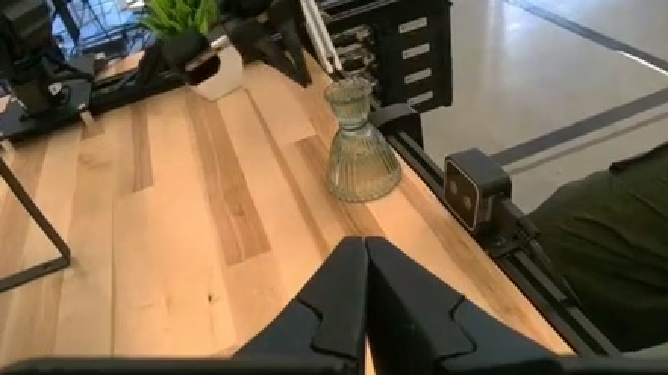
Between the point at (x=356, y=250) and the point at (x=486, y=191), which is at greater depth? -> The point at (x=486, y=191) lies farther out.
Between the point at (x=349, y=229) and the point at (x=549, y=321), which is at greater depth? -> The point at (x=349, y=229) lies farther out.
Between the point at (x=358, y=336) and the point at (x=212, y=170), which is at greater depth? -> The point at (x=212, y=170) lies farther out.
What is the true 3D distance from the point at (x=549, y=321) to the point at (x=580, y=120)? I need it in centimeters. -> About 204.1 cm.
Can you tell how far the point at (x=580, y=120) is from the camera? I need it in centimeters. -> Depth: 211.9 cm.
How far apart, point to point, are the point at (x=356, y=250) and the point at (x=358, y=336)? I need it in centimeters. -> I get 3.5 cm.
